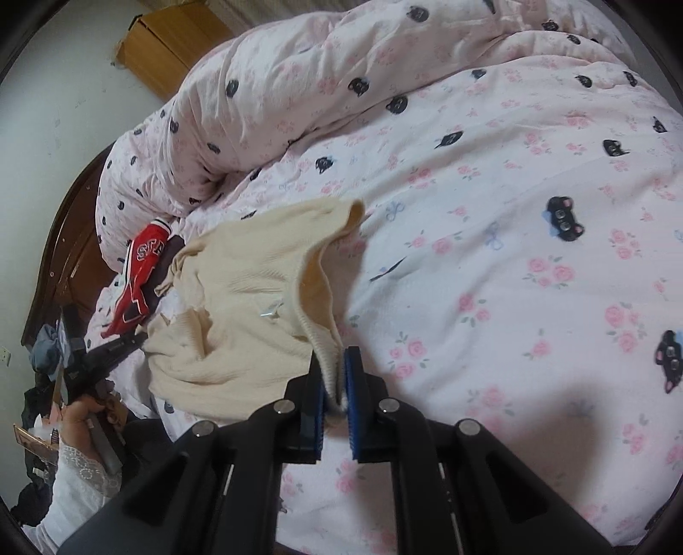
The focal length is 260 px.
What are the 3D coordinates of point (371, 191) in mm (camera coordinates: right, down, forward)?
(33, -85, 225)

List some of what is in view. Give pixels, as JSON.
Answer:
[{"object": "wooden cabinet", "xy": [171, 43]}]

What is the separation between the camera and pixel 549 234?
12.6cm

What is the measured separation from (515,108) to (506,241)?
20.3cm

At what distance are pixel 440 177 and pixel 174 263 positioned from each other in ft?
1.382

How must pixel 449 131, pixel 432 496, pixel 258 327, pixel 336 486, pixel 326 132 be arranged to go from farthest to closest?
pixel 326 132 → pixel 449 131 → pixel 258 327 → pixel 336 486 → pixel 432 496

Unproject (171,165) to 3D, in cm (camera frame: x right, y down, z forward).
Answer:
(-32.8, -24.3, 41.2)

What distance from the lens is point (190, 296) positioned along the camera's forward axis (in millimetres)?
315

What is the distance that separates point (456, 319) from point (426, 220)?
8.9cm

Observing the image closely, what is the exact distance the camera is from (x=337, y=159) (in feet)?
0.991

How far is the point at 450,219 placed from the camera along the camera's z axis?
0.594 ft

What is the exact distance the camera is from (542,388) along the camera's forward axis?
92mm

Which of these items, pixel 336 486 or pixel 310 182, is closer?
pixel 336 486

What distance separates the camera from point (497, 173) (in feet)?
0.570

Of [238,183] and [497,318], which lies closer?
[497,318]

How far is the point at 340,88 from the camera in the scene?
0.269 m

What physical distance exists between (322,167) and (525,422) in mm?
332

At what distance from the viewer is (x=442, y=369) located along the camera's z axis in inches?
5.07
